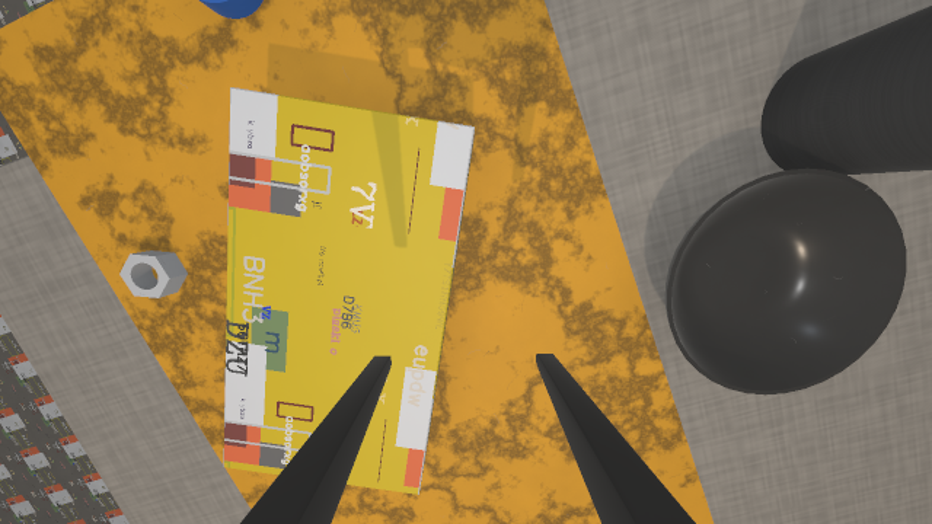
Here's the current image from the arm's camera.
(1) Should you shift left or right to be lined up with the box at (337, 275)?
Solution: Left!
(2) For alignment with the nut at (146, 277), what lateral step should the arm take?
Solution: About 24.6 cm left, I think.
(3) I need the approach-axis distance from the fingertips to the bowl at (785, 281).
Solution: Estimated 11.0 cm.
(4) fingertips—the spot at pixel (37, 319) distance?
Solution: The spot at pixel (37, 319) is 37.4 cm away.
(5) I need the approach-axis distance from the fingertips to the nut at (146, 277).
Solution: Close to 12.0 cm.
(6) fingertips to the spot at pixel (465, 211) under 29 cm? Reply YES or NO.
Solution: YES
